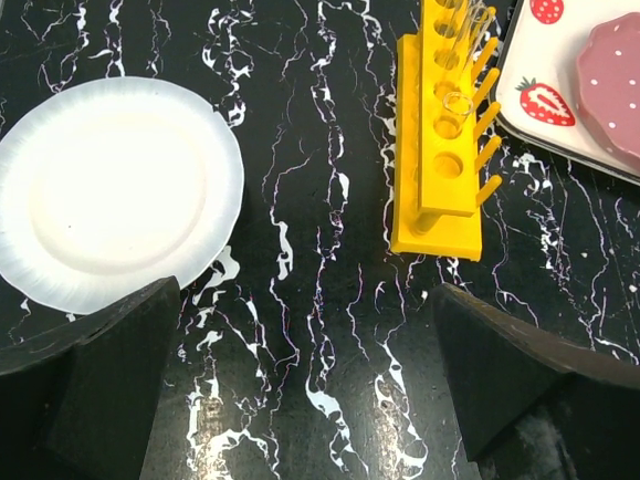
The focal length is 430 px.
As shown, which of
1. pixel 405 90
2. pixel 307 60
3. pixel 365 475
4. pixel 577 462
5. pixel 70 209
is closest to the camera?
pixel 577 462

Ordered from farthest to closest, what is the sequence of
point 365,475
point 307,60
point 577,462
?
point 307,60
point 365,475
point 577,462

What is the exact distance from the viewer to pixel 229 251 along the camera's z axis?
37.1 cm

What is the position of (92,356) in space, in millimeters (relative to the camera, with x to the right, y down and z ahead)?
(-47, 24, 88)

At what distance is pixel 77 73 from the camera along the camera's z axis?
420mm

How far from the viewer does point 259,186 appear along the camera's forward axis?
15.45 inches

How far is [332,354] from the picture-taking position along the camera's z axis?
349mm

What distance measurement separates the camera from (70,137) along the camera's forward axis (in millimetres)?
371

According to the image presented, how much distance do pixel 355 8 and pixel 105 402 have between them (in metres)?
0.482

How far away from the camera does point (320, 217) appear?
1.268 feet

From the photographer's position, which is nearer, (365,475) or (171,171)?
(365,475)

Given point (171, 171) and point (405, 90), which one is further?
point (405, 90)

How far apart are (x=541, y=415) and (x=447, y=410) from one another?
28.3 centimetres

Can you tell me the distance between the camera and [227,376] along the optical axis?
13.32 inches

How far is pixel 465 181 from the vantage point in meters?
0.303

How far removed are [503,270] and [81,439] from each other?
0.364 metres

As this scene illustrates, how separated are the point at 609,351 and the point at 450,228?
16.8 centimetres

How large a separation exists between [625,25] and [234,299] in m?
0.490

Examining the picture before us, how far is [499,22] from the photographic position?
474 millimetres

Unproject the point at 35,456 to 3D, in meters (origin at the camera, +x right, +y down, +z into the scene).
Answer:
(-0.047, 0.036, 0.071)

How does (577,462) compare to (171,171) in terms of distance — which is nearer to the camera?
(577,462)

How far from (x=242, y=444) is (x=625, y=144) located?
44.0 cm

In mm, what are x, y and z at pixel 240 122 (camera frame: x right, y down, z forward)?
(-77, -114, 413)
